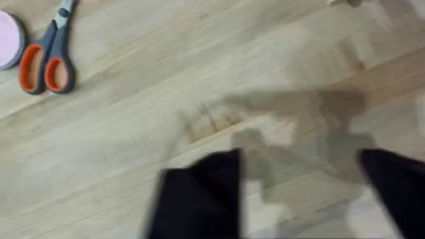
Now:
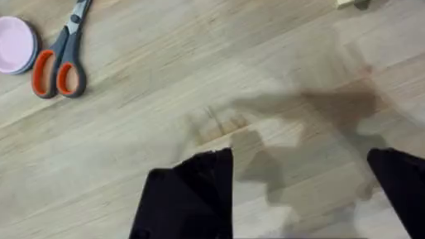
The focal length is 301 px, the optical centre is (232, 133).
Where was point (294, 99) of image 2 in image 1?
[287, 96]
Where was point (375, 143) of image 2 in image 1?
[367, 140]
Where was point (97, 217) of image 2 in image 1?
[88, 215]
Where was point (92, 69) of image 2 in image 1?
[81, 64]
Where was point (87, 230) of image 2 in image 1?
[77, 228]
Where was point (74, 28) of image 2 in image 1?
[62, 22]
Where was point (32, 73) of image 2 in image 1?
[19, 68]
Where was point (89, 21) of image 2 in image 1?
[78, 15]
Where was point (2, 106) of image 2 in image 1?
out of view
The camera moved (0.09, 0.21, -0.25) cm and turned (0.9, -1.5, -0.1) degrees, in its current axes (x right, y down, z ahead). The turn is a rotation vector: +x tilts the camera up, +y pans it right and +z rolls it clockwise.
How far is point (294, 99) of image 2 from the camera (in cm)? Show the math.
In image 1: (287, 96)
Lens distortion: small
Corrected for the turn = (287, 96) rotated by (-0.9, 1.5, 0.1) degrees = (295, 101)
Parallax in y = 101 − 99 = 2 px, too small to triangulate
Estimated depth ≈ 38.2 cm
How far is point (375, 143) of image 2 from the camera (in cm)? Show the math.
In image 1: (367, 140)
Lens distortion: small
Corrected for the turn = (367, 140) rotated by (-0.9, 1.5, 0.1) degrees = (377, 145)
Parallax in x = 377 − 375 = 2 px, too small to triangulate
Estimated depth ≈ 36.7 cm
